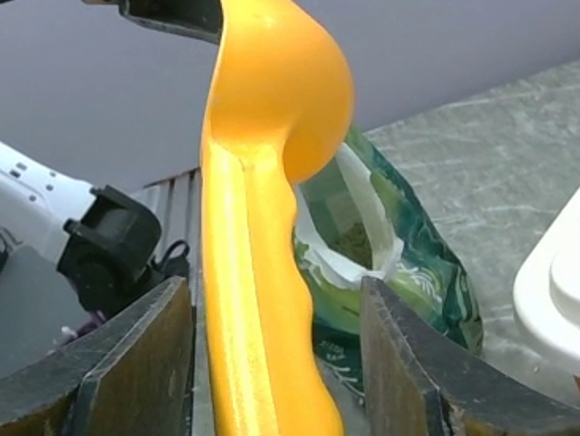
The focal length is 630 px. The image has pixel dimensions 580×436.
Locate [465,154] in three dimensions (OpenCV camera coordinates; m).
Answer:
(0.197, -0.071, 0.697)

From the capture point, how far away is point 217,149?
163mm

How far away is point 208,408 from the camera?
0.533 m

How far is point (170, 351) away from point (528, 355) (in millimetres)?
405

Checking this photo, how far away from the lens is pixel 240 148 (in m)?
0.163

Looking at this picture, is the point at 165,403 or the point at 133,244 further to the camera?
the point at 133,244

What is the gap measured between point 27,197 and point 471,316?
14.38 inches

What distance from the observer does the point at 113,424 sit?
0.288ft

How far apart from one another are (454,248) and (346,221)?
0.902 ft

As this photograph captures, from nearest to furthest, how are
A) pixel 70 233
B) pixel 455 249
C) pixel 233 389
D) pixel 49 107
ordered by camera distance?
1. pixel 233 389
2. pixel 70 233
3. pixel 455 249
4. pixel 49 107

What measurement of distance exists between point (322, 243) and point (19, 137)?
24.43 inches

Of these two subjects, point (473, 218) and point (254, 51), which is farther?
point (473, 218)

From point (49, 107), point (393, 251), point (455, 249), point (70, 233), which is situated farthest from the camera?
point (49, 107)

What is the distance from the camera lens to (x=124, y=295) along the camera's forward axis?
55.2 cm

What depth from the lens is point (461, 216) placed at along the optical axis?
2.023 ft

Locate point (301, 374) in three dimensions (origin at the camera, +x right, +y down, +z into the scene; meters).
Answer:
(0.002, 0.030, 0.118)

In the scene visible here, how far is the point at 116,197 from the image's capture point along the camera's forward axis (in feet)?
1.833

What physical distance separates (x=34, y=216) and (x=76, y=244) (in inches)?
1.68

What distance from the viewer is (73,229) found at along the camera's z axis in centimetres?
52.2

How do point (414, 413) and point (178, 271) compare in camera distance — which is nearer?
point (414, 413)

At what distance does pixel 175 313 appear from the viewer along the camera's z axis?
0.128 meters

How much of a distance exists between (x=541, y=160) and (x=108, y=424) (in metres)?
0.634

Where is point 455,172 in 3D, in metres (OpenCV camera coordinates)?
(0.181, -0.050, 0.678)
